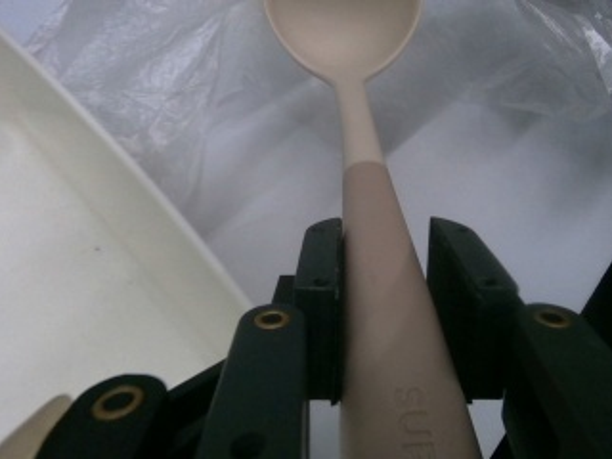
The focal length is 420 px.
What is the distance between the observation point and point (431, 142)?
27.1 cm

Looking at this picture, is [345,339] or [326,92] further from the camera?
[326,92]

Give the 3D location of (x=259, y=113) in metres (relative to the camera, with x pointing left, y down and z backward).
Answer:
(0.030, -0.077, -0.279)

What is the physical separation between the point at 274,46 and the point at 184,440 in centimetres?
30.2

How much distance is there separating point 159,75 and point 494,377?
0.952 feet

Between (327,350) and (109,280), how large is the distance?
168 mm

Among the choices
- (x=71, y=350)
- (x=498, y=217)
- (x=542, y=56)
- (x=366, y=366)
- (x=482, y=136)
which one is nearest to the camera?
(x=366, y=366)

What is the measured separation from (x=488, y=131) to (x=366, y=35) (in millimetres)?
113

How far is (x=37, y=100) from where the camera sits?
17.6 cm

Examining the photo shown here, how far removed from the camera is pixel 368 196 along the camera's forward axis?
129 millimetres

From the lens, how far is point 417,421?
2.41 inches

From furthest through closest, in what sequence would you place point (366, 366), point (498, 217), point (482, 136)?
1. point (482, 136)
2. point (498, 217)
3. point (366, 366)

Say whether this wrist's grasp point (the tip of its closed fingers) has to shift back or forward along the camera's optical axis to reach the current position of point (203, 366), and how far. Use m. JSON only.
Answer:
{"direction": "forward", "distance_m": 0.079}

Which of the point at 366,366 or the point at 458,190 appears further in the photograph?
the point at 458,190

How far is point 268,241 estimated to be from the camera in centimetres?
23.0

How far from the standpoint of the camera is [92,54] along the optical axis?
303mm

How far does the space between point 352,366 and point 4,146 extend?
261 millimetres

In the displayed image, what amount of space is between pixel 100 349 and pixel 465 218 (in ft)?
0.664

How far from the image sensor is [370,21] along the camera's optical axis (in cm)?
23.2

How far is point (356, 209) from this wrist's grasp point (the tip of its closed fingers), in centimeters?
1.8

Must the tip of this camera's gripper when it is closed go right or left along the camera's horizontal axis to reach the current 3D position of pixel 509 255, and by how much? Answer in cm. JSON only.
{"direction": "right", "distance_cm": 9.7}

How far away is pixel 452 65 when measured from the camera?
0.312 m

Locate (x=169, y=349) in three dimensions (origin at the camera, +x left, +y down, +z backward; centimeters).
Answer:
(6.2, 5.5, -19.6)

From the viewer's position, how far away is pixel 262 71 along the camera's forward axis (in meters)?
0.299

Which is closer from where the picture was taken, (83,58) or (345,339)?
(345,339)

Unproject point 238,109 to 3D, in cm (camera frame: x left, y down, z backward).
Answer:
(4.4, -7.9, -28.0)

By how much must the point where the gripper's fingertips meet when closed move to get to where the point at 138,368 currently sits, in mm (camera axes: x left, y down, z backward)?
(94, 54, -79)
